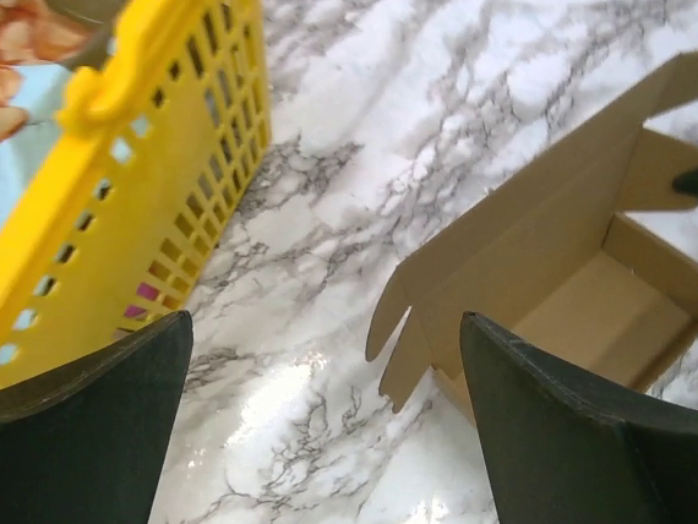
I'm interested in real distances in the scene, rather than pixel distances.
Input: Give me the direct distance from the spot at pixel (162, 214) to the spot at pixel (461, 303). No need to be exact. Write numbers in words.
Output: Eighteen centimetres
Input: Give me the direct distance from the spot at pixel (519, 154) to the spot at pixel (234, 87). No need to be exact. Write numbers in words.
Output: Twenty-five centimetres
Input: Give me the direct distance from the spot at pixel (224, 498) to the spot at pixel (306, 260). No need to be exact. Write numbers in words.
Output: Nineteen centimetres
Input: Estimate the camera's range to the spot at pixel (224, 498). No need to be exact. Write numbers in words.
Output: Thirty-five centimetres
